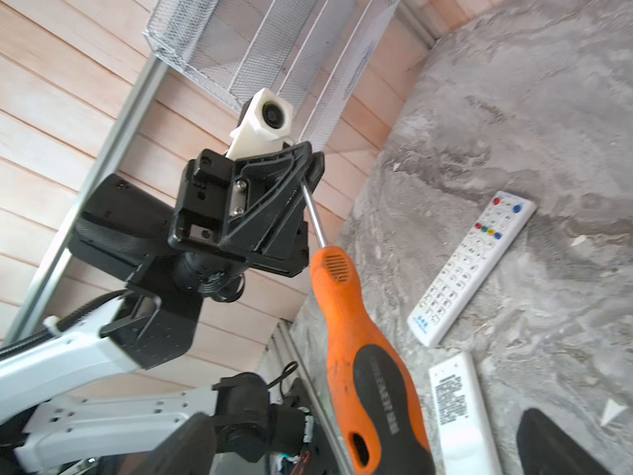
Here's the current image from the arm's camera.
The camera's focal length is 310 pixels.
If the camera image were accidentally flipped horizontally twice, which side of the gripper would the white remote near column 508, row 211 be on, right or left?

right

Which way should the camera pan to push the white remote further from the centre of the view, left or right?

left

